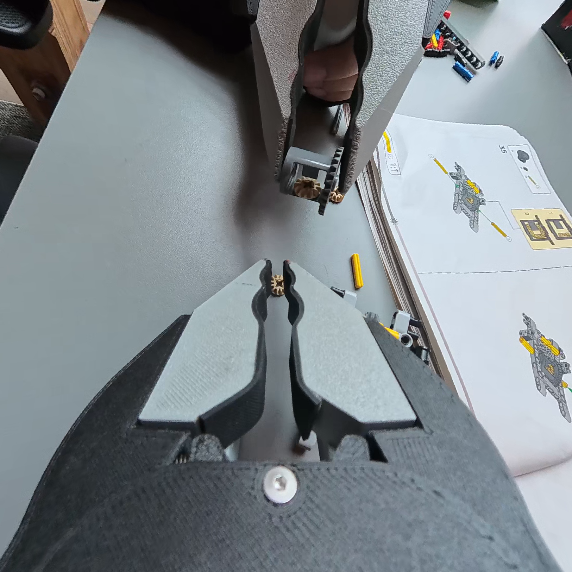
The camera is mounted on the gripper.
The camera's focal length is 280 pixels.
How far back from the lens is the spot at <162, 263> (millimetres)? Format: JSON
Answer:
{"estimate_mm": 159}
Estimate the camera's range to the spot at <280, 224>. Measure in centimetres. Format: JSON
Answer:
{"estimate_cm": 18.7}
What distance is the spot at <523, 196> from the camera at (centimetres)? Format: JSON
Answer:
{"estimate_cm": 25.6}
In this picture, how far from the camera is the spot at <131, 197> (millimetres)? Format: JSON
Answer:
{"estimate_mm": 168}
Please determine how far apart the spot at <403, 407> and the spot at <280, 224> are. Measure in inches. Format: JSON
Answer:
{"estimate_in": 5.6}
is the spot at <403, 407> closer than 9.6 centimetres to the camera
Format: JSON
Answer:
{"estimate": true}
